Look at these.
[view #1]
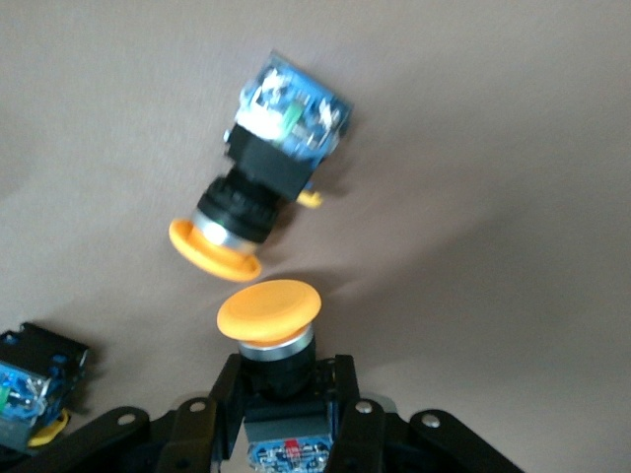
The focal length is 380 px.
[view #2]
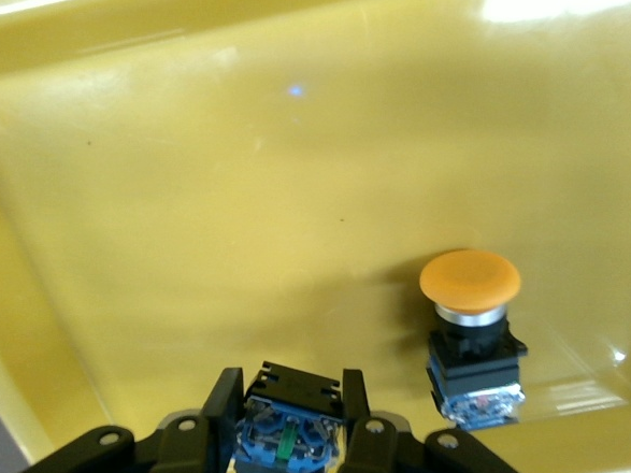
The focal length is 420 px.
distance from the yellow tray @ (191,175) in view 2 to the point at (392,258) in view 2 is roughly 9 cm
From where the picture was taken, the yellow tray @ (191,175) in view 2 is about 17 cm away.
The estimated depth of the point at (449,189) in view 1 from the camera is 16 cm.
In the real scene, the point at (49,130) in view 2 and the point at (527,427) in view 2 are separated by 27 cm, point to point.
